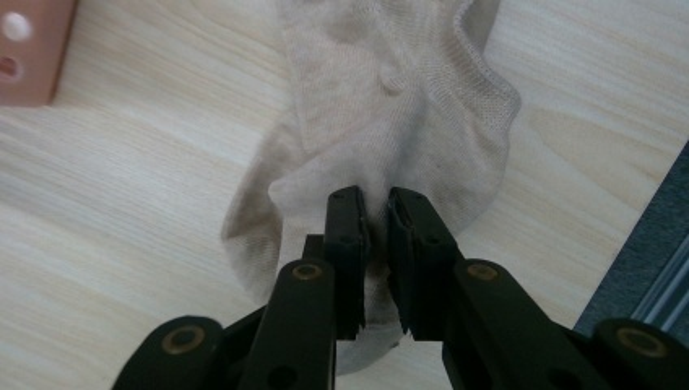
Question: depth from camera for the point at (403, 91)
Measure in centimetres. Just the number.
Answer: 11.2

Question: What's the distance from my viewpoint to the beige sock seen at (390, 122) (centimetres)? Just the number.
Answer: 11.0

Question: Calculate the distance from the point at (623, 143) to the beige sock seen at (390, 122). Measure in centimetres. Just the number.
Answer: 9.6

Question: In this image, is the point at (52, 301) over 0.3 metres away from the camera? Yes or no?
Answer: no

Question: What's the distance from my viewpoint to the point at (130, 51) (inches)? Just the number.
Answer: 5.6

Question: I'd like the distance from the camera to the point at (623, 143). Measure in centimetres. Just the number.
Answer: 13.4

